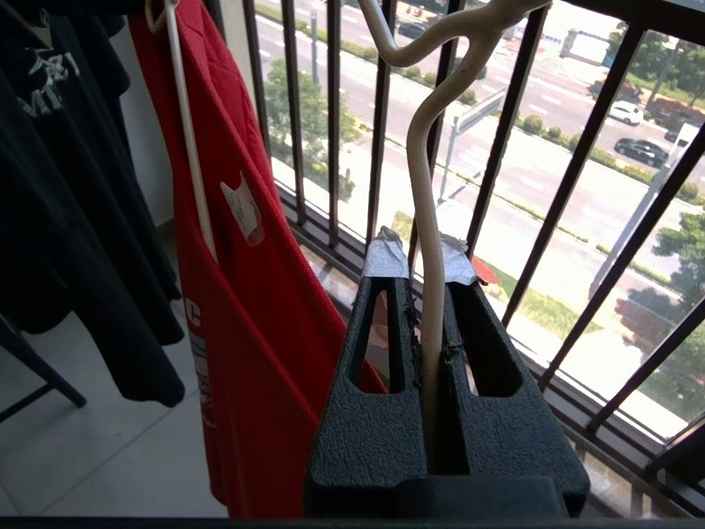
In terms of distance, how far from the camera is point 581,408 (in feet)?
3.367

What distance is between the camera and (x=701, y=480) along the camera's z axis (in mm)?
904

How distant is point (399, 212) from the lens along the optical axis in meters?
1.183

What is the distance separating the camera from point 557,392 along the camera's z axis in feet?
3.429

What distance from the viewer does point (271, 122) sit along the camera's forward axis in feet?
4.396
